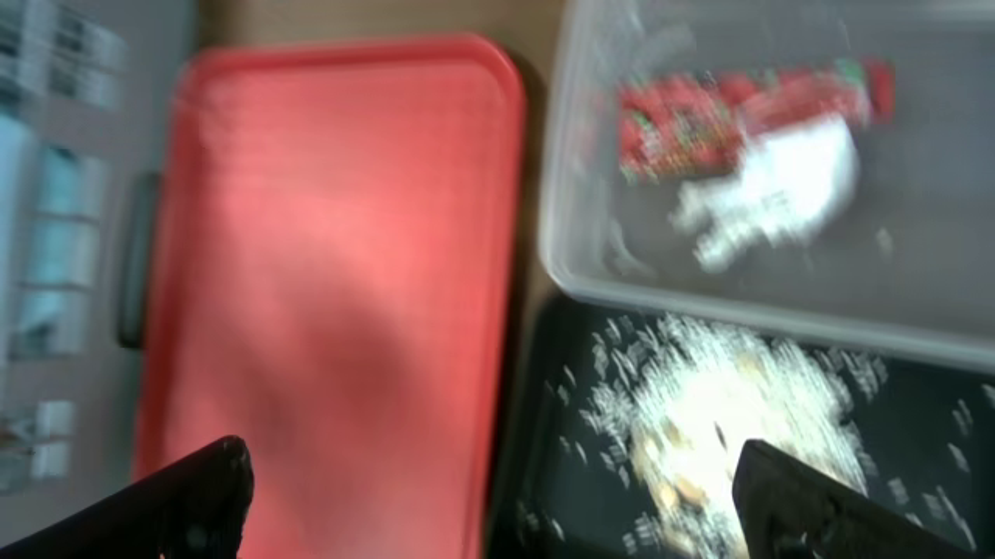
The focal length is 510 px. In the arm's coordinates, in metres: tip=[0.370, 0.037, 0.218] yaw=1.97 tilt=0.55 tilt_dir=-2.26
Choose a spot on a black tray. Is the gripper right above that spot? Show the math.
Black tray: pixel (551, 488)
Where the gripper would land: (592, 354)
Offset right in the picture: about -0.026 m
Offset up in the picture: about -0.085 m
Picture right, in the arm's axes = (cos(yaw), sin(yaw)) = (cos(1.97), sin(1.97)) = (-0.389, 0.921)
Picture up, in the arm's axes = (-sin(yaw), cos(yaw)) = (-0.921, -0.389)
Move = offset right * picture right + offset up * picture up = -0.026 * (-0.389, 0.921) + (-0.085) * (-0.921, -0.389) = (0.088, 0.009) m
New position = tip + move = (0.370, 0.037) + (0.088, 0.009) = (0.458, 0.046) m
Distance to move = sqrt(0.088^2 + 0.009^2) = 0.088 m
Lined up (within 0.02 m)? 0.088 >= 0.02, so no
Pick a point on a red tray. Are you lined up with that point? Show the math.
Red tray: pixel (339, 196)
Where the gripper would land: (592, 354)
Offset right in the picture: about -0.183 m
Offset up in the picture: about 0.109 m
Picture right, in the arm's axes = (cos(yaw), sin(yaw)) = (cos(1.97), sin(1.97)) = (-0.389, 0.921)
Picture up, in the arm's axes = (-sin(yaw), cos(yaw)) = (-0.921, -0.389)
Move = offset right * picture right + offset up * picture up = -0.183 * (-0.389, 0.921) + 0.109 * (-0.921, -0.389) = (-0.029, -0.211) m
New position = tip + move = (0.370, 0.037) + (-0.029, -0.211) = (0.341, -0.174) m
Distance to move = sqrt((-0.029)^2 + (-0.211)^2) = 0.213 m
Lined up (within 0.02 m)? 0.213 >= 0.02, so no
